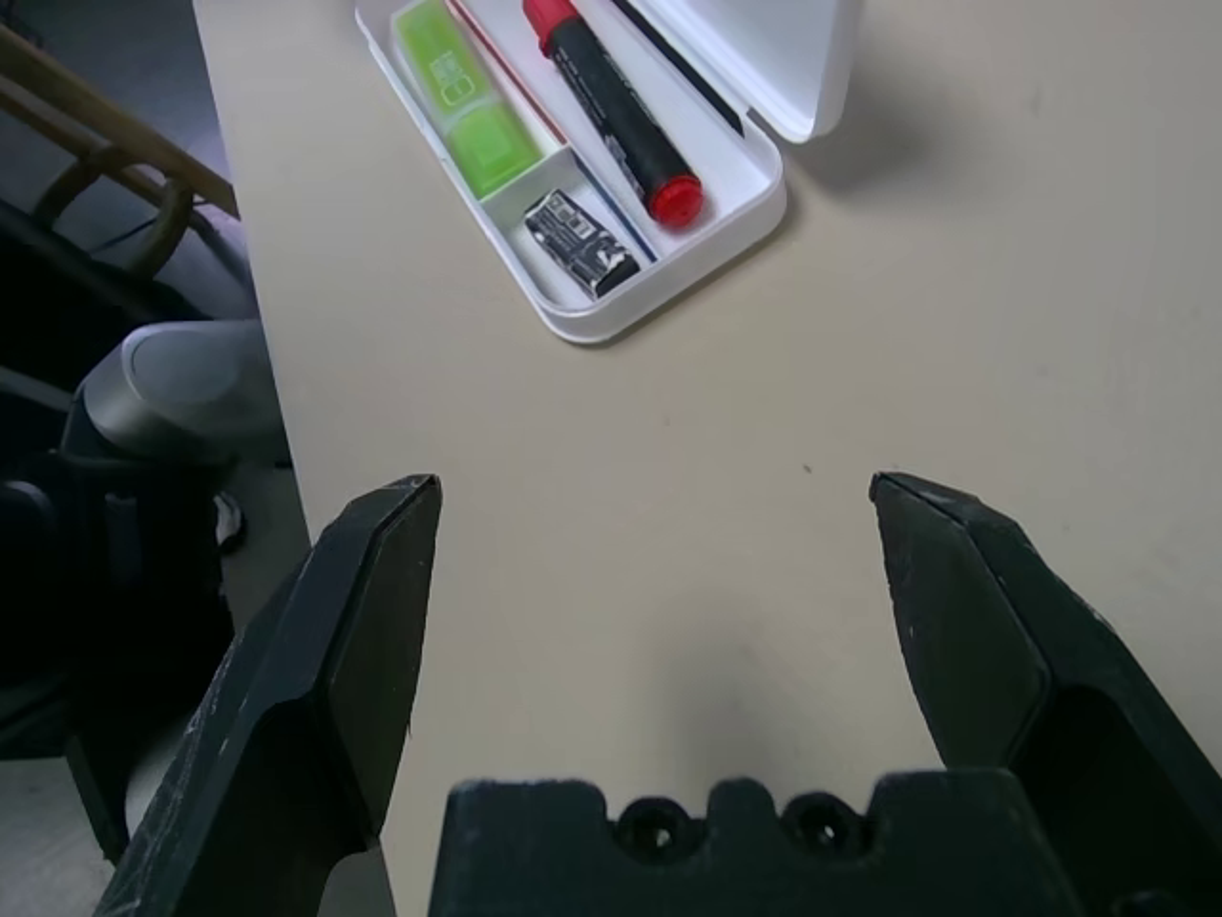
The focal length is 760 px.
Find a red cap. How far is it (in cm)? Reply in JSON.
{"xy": [676, 205], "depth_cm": 22.7}
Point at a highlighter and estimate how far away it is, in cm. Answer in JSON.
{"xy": [489, 144], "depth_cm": 25.7}
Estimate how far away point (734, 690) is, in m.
0.179
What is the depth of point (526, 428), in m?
0.222
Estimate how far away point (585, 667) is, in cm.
19.0
